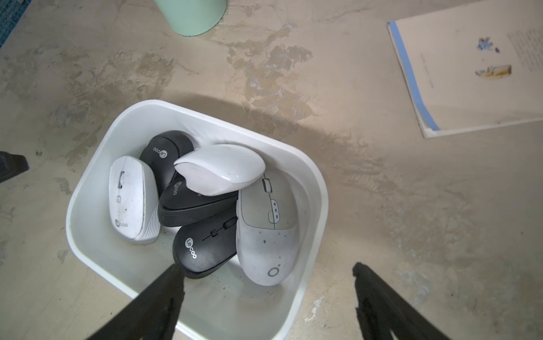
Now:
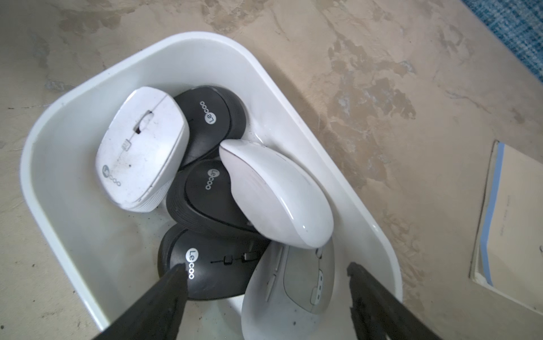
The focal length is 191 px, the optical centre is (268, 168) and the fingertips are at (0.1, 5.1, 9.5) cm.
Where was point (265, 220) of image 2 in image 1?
[207, 186]
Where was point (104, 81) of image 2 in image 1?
[90, 171]
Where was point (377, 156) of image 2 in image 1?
[297, 101]
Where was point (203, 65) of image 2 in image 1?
[143, 126]
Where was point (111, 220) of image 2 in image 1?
[138, 255]
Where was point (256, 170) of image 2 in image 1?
[191, 162]
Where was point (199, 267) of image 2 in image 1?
[197, 248]
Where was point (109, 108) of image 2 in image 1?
[104, 185]
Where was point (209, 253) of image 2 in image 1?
[201, 235]
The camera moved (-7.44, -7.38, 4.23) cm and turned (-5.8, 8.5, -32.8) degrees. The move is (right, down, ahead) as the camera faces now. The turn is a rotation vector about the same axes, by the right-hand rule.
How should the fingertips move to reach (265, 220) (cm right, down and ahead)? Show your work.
Same point in image 1: (207, 186)
Lens distortion: small
With the camera's turn undone = (207, 186) rotated by (5.8, -8.5, 32.8) degrees = (181, 122)
Shift in y = 122 − 220 = -98 px
Pixels from centre = 122 − 168 = -46 px
Depth = (focal length × move down − pixels from centre × move ahead) / shift = (191 × (-7.38) − (-46) × 4.23) / (-98) = (-1409.58 − (-194.58)) / (-98) = -1215 / (-98) = 12.4 cm
Right of the camera ≈ -0.1 cm
Down from the camera ≈ 3.1 cm
From the fingertips = (right, down, depth) − fingertips = (-0.1, 3.1, 12.4) − (0.1, 5.1, 9.5) = (-0.2, -2.0, 2.9) cm
Between the fingers? no
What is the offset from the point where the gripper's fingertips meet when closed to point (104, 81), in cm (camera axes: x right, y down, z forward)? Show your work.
Same point in image 1: (90, 171)
Lens distortion: small, but non-square pixels can throw off triangulation
Depth ≈ 13.0 cm
Right of the camera ≈ -11.2 cm
Down from the camera ≈ -5.6 cm
From the fingertips = (right, down, depth) − fingertips = (-11.2, -5.6, 13.0) − (0.1, 5.1, 9.5) = (-11.3, -10.7, 3.5) cm
Between the fingers? no
